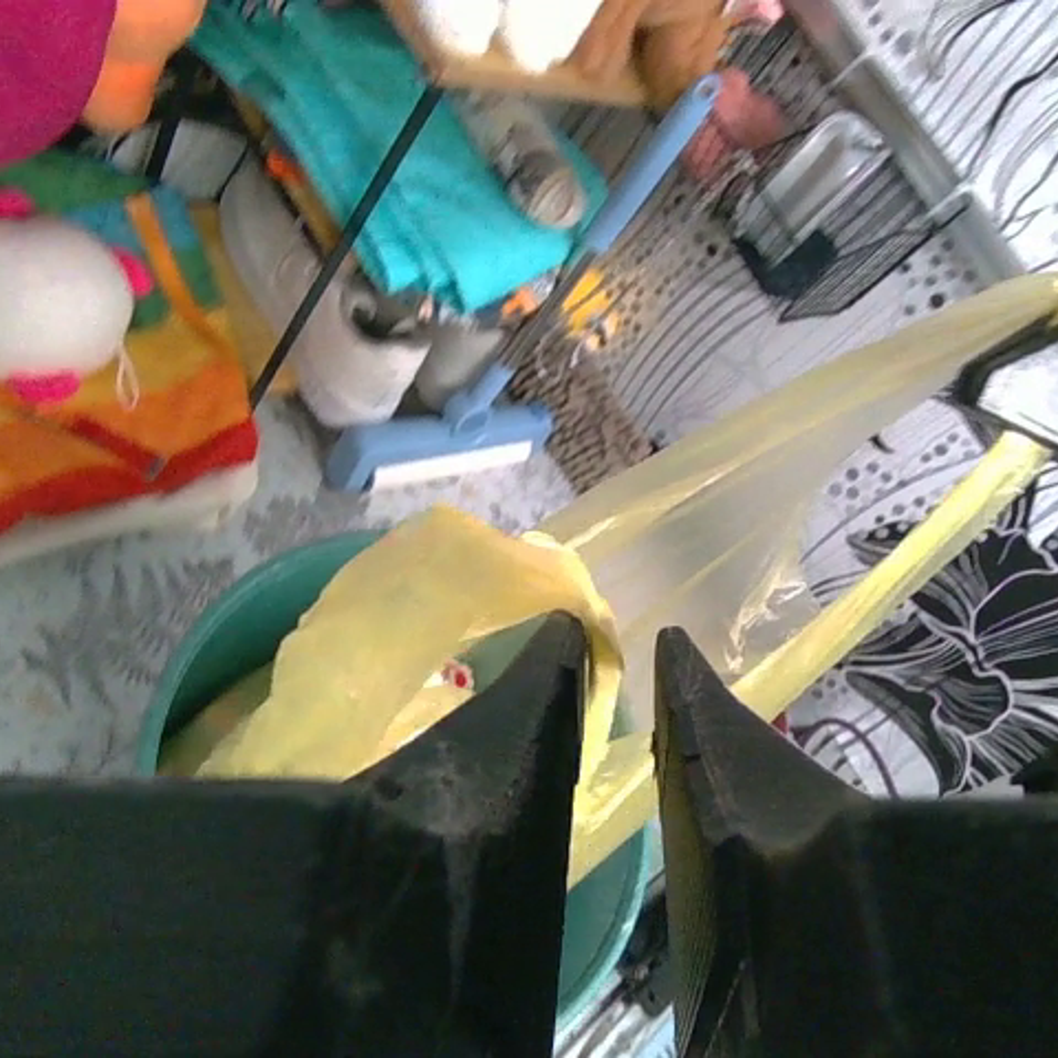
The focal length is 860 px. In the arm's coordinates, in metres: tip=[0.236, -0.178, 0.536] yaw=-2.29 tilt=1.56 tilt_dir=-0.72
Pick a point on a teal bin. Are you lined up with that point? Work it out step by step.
Teal bin: at (598, 924)
Spot straight below the gripper: (46, 1008)
Error right in the image ≈ 0.173 m
Error up in the image ≈ 0.024 m
Image right, in the arm's axes = (cos(yaw), sin(yaw)) = (cos(-2.29), sin(-2.29)) = (-0.659, -0.752)
Image up, in the arm's axes = (-sin(yaw), cos(yaw)) = (0.752, -0.659)
Move = error right × image right + error up × image up = 0.173 × (-0.659, -0.752) + 0.024 × (0.752, -0.659) = (-0.096, -0.146) m
Goal = tip + move = (0.236, -0.178) + (-0.096, -0.146) = (0.140, -0.324) m
Length of the move = √((-0.096)² + (-0.146)²) = 0.175 m
Lined up (within 0.02 m)? 0.175 ≥ 0.02, so no
